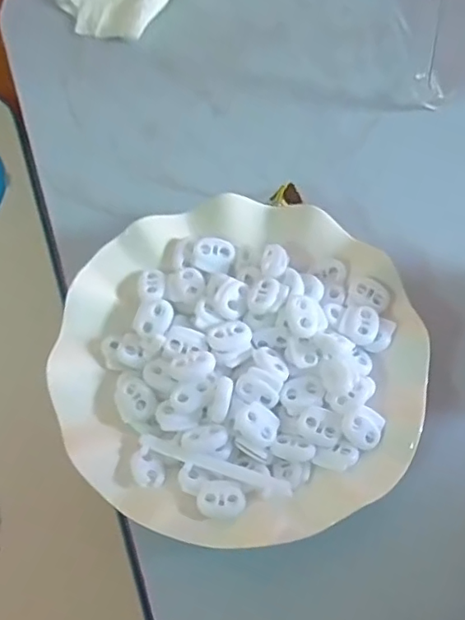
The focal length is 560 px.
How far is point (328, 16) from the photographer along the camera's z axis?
0.418m

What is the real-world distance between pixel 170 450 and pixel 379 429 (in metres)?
0.100

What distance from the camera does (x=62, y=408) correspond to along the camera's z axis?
274 mm

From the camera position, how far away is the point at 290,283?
288 mm

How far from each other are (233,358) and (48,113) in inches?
8.28

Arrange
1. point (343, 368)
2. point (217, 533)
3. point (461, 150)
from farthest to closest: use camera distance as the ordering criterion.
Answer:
point (461, 150), point (343, 368), point (217, 533)

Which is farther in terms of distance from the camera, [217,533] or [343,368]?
[343,368]

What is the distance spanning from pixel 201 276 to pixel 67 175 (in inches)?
4.60

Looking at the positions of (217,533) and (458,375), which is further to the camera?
(458,375)

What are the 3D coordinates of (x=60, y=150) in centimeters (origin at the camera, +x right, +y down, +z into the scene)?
(-10.1, -9.0, 37.2)

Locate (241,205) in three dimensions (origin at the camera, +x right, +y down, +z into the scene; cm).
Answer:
(0.6, -5.4, 32.2)

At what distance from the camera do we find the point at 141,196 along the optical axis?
0.358 meters

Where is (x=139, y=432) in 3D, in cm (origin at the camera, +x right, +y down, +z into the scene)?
(-4.5, 6.1, 27.0)

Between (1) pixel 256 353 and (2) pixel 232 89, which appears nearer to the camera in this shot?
(1) pixel 256 353

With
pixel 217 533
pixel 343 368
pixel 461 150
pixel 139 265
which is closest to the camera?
pixel 217 533

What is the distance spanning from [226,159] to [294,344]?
5.72 inches

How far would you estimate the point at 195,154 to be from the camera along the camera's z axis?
37.1 centimetres

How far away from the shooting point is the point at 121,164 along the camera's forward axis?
370 mm

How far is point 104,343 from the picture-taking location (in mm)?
292

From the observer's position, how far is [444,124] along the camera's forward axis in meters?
0.369

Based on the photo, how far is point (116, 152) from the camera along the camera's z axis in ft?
1.230

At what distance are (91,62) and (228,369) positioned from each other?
24.2 centimetres

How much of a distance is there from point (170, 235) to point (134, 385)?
3.49 inches
